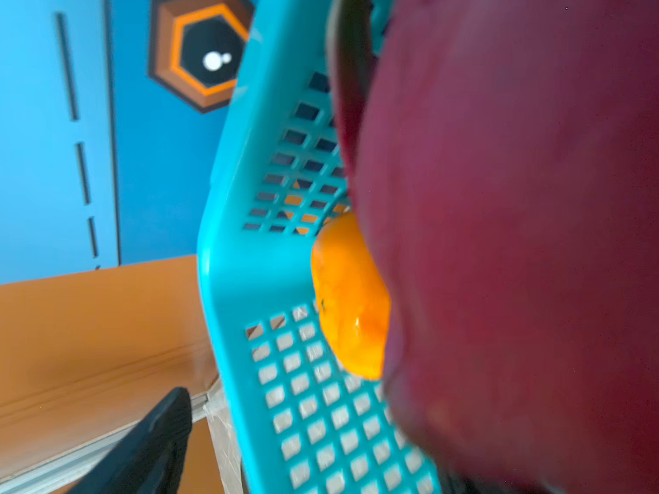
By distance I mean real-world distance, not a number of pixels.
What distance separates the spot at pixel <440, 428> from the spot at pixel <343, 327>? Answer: 59 mm
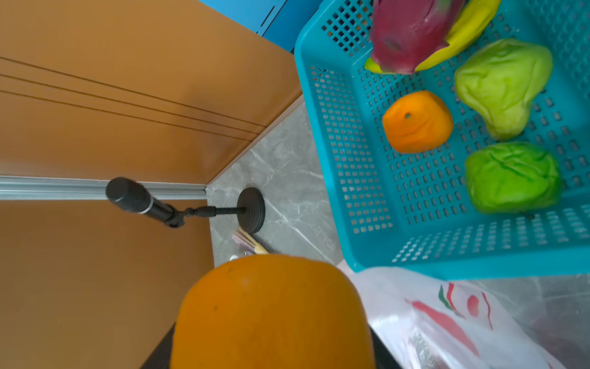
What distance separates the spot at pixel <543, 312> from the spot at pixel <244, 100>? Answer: 529 mm
